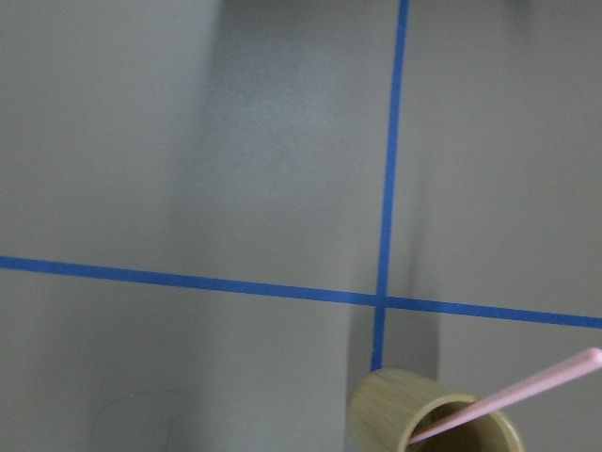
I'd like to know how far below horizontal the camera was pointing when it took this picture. 77°
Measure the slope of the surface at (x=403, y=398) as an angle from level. 89°
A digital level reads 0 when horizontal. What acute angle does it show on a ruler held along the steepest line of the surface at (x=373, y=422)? 89°
